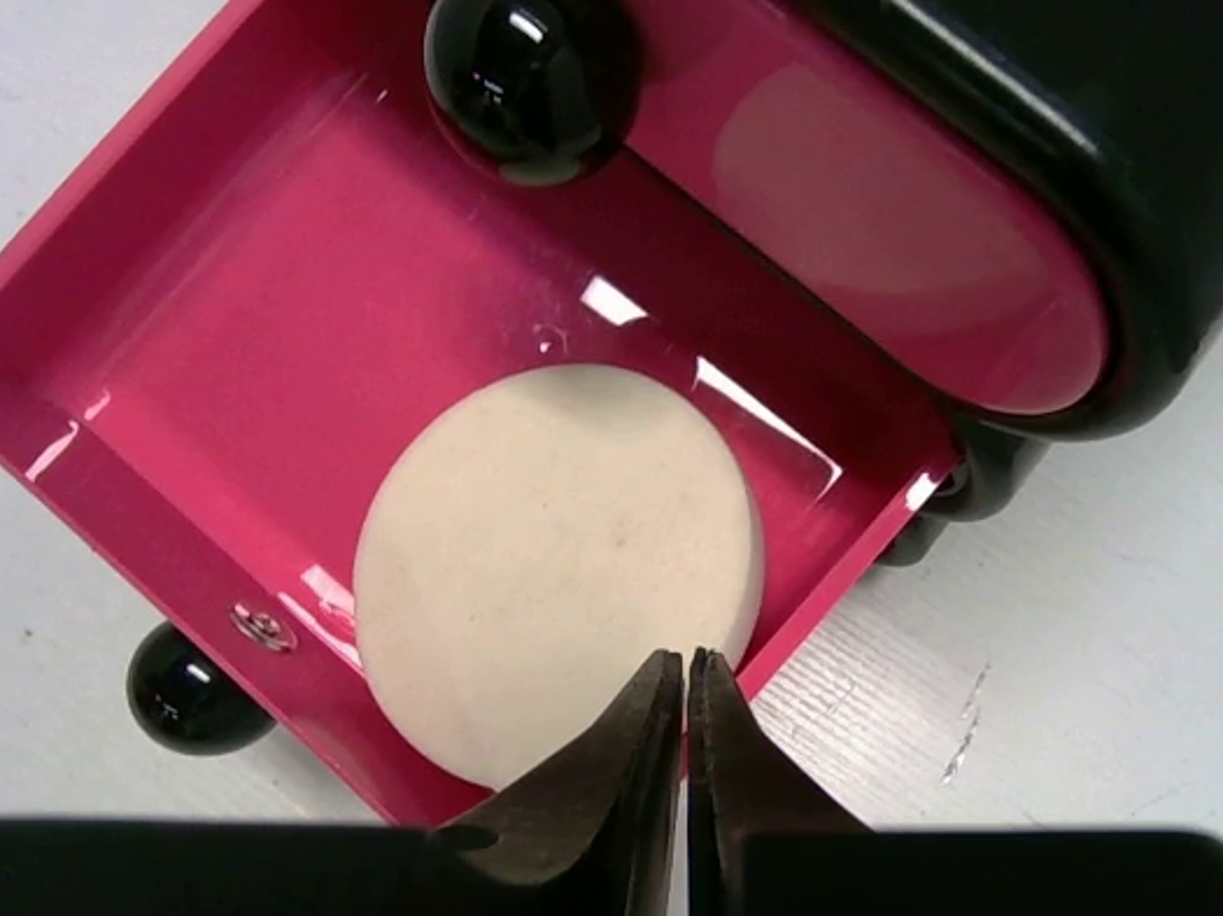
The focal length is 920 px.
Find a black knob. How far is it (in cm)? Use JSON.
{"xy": [534, 80], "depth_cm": 12.2}
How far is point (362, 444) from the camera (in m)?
0.205
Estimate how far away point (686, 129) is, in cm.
13.8
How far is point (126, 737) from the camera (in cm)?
25.2
